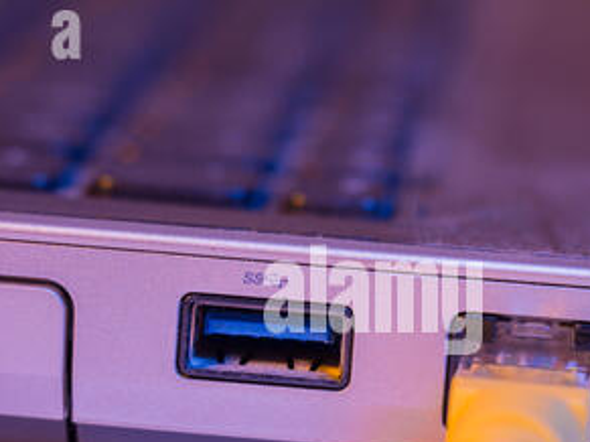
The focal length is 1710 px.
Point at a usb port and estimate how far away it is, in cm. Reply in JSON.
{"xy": [262, 343], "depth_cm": 15.4}
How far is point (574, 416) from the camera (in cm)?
13.9
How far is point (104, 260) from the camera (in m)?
0.149
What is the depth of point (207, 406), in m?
0.151
